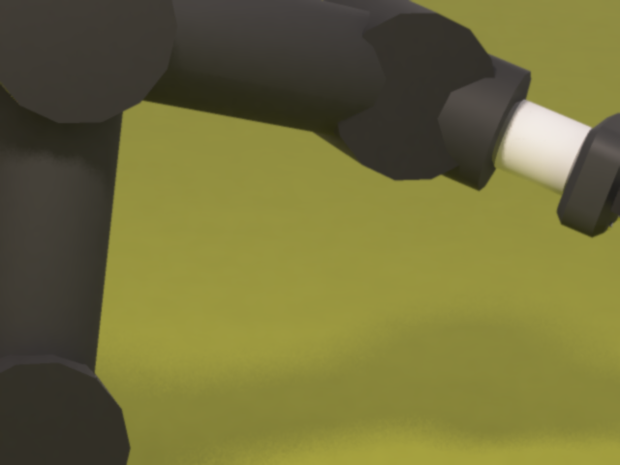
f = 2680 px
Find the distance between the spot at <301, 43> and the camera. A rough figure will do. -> Depth: 1.4 metres.
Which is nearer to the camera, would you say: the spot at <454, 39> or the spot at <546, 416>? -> The spot at <454, 39> is nearer the lens.
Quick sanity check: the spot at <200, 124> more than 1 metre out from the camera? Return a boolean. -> True
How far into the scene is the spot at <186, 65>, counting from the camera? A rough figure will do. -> Roughly 1.3 metres from the viewpoint.
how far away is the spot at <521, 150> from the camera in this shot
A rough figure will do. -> The camera is 1.4 metres from the spot at <521, 150>.
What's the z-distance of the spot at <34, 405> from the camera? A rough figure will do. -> Estimated at 1.3 metres.
